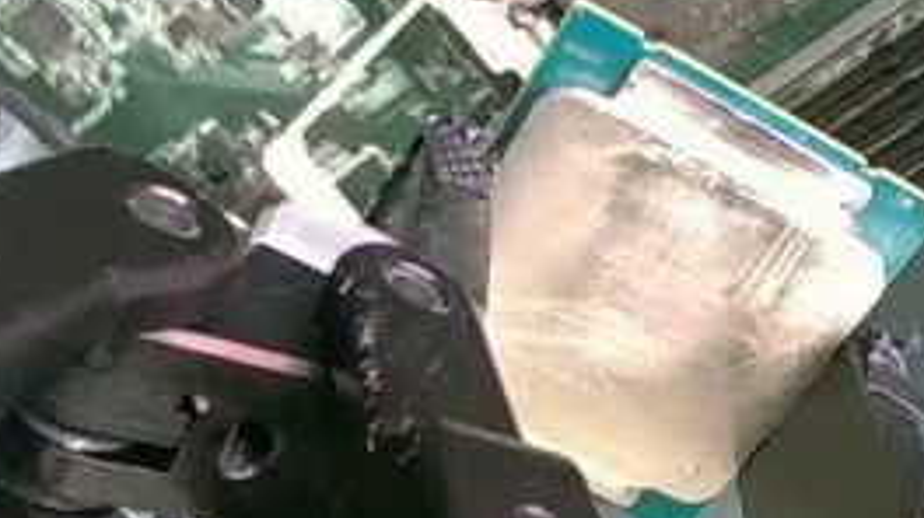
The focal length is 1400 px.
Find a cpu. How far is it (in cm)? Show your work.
Pixel: (684, 292)
Endpoints: (491, 186), (812, 371)
Span in the image = sqrt((812 - 491)**2 + (371 - 186)**2) = 370 px
Actual span ~ 4.0 cm
Distance = focal length * actual span / span in the image = 1400 * 4.0 / 370 = 15.1 cm
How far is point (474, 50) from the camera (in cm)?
30.0
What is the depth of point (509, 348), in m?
0.148
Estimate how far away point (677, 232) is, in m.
0.142
